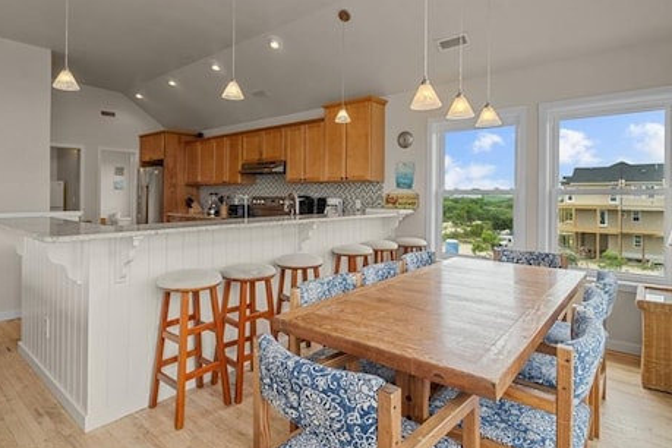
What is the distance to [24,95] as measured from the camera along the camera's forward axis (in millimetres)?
4144

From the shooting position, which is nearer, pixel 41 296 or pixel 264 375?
pixel 264 375

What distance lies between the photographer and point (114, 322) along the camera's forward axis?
2322 millimetres

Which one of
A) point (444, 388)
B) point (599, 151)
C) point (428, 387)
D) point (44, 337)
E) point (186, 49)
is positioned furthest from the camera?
point (186, 49)

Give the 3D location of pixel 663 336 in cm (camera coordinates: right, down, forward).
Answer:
(227, 77, 279)

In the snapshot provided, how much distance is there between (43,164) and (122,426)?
3.56m

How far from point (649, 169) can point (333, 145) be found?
328 centimetres

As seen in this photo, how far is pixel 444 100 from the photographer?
4334 mm

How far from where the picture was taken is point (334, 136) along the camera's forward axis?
5.05m

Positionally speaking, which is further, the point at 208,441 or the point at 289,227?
the point at 289,227

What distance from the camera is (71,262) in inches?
85.1

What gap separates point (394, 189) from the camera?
4.88m

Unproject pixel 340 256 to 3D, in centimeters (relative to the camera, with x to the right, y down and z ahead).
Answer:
(4, 33, 392)

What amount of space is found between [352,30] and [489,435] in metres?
3.73

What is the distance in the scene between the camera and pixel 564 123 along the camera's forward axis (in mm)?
3750

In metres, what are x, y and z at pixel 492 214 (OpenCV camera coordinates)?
(1.72, -0.12, 4.26)

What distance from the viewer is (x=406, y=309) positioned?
1.79m

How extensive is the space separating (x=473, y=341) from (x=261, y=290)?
2113 mm

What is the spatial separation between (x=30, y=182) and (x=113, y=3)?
2.29 meters

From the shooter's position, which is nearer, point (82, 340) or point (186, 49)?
point (82, 340)

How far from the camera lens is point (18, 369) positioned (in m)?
2.89

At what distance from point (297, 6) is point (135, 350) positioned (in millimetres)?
3282

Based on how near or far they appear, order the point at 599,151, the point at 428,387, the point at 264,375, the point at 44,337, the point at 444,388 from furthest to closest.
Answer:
1. the point at 599,151
2. the point at 44,337
3. the point at 444,388
4. the point at 428,387
5. the point at 264,375
